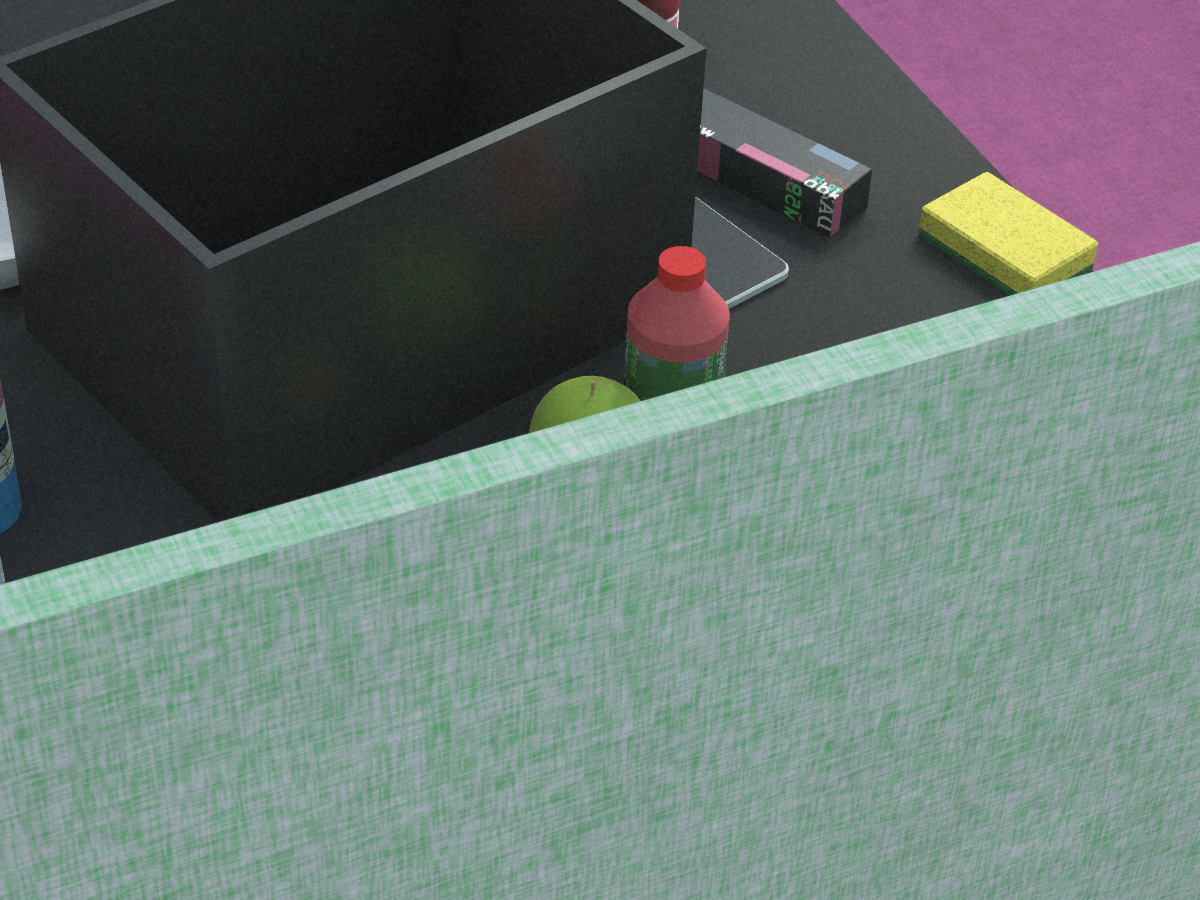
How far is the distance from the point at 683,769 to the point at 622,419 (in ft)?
0.644

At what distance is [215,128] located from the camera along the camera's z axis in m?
1.719

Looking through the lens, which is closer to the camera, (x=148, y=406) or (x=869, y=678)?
(x=869, y=678)

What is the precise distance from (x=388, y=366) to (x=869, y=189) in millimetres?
447

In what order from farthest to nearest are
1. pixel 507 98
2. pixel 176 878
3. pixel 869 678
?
pixel 507 98
pixel 869 678
pixel 176 878

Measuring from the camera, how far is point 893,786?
1103 millimetres

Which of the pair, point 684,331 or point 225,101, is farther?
point 225,101

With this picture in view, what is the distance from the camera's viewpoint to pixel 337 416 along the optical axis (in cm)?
157.6

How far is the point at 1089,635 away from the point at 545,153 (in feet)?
1.963

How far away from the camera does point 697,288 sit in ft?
5.189

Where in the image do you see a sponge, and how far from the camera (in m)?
(1006, 236), 1.793 m

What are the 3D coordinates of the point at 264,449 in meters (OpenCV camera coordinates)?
(-0.209, 0.000, 1.548)

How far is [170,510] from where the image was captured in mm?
1596

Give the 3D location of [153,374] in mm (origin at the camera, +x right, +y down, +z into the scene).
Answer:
(-282, -48, 1568)

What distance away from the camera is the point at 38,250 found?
1.638 m

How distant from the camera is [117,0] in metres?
2.027

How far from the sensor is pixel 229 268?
143.9 centimetres

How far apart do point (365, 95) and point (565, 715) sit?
91.7 centimetres
